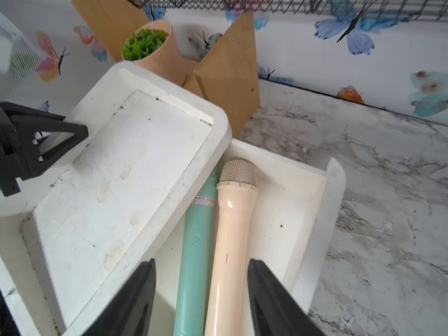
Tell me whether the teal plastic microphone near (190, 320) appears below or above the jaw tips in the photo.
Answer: Below.
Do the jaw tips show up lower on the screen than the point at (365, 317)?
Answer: No.
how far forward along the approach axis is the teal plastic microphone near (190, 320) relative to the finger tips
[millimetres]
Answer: Roughly 43 millimetres.
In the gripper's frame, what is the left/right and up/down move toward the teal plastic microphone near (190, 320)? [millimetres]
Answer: Left 7 millimetres, down 127 millimetres.
